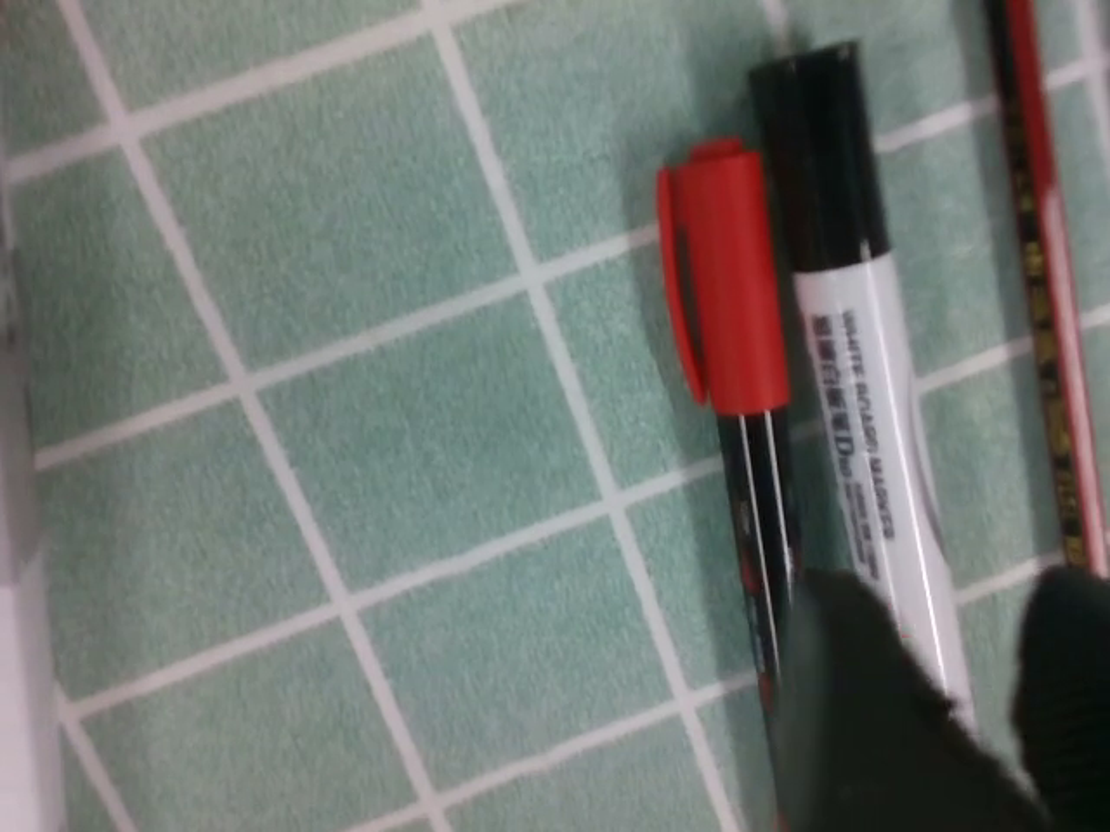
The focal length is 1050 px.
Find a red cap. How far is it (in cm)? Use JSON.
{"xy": [711, 200], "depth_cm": 15.3}
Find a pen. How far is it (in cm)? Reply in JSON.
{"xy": [1018, 117], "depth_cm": 16.1}
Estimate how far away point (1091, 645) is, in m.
0.106
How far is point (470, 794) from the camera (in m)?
0.180
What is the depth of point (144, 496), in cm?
16.2
